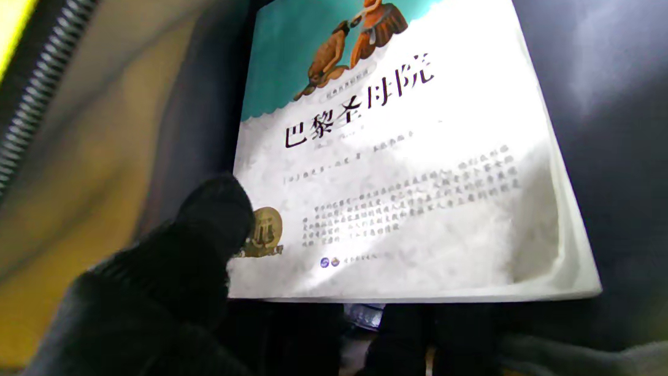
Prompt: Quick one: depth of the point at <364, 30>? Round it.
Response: Somewhere near 15cm.

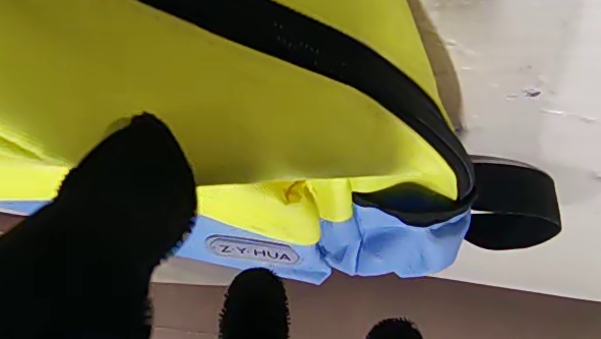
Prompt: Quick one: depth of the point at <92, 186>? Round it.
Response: Somewhere near 8cm.

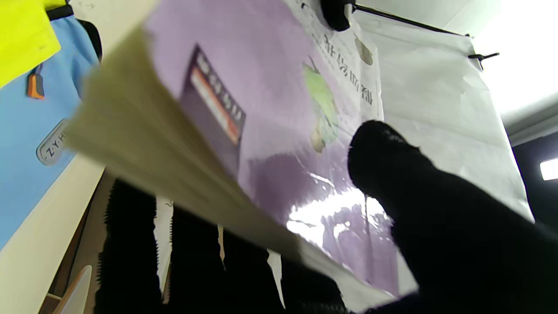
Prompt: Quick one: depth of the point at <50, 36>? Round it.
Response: Somewhere near 22cm.

